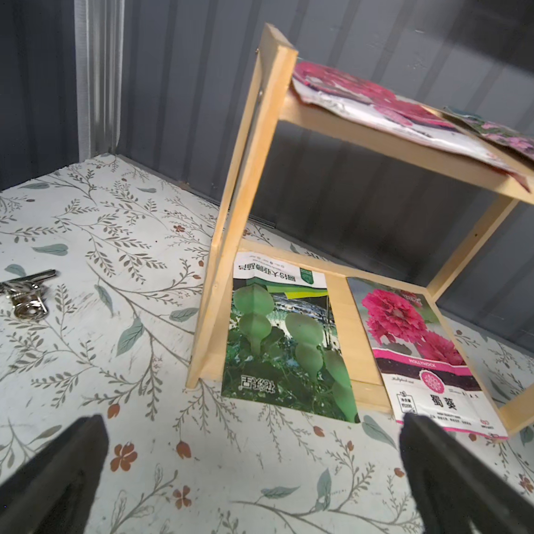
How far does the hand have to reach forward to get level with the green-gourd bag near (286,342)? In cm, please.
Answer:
16 cm
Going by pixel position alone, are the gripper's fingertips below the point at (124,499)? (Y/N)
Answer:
N
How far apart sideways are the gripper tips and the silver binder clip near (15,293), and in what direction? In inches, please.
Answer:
8 in left
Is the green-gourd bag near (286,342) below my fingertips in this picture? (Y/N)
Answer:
N
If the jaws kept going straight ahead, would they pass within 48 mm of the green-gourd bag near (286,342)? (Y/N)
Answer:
N
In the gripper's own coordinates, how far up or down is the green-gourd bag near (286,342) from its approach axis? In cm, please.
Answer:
11 cm down
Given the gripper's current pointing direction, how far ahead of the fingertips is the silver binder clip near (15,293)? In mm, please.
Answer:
161 mm
